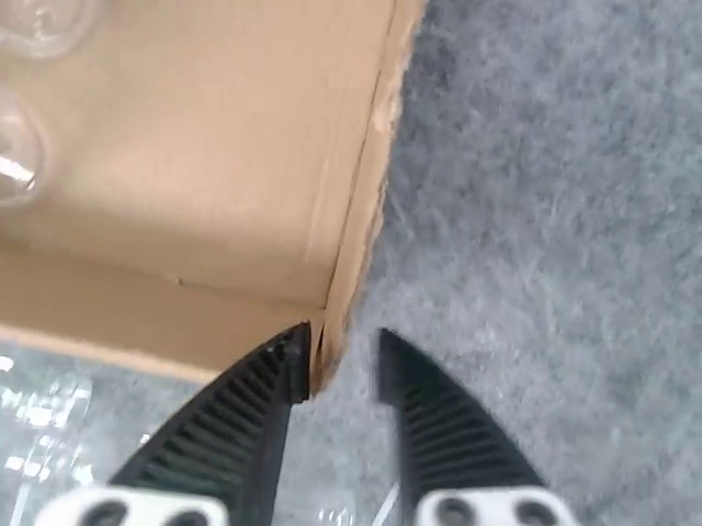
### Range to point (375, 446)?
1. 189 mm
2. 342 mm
1.

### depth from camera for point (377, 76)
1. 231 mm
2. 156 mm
2.

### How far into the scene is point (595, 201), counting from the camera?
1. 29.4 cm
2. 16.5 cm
2.

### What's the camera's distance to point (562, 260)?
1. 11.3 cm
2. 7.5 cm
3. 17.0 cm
3.

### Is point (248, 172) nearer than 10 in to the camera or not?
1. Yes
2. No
1.

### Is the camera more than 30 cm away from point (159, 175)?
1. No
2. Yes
1.

